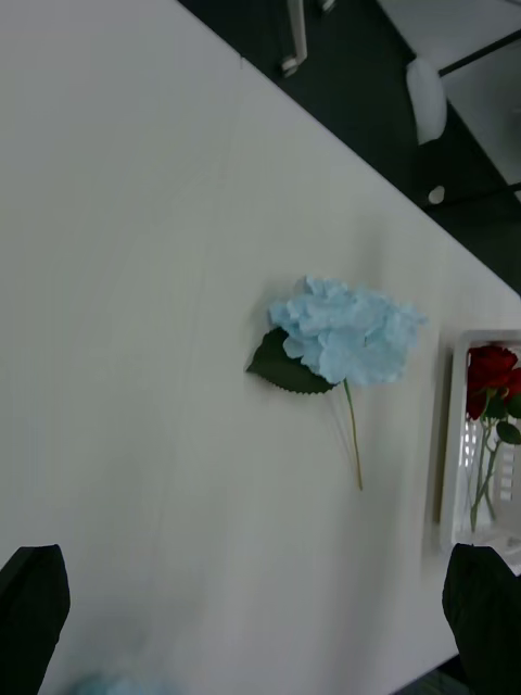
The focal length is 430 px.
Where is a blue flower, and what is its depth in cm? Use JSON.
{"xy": [335, 331], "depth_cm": 41.8}
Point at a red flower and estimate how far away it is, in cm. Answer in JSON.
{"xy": [487, 367], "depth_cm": 67.5}
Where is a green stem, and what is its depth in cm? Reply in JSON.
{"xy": [358, 467], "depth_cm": 56.1}
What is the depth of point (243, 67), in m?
0.44
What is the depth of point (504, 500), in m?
0.83
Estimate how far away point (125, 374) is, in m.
0.35
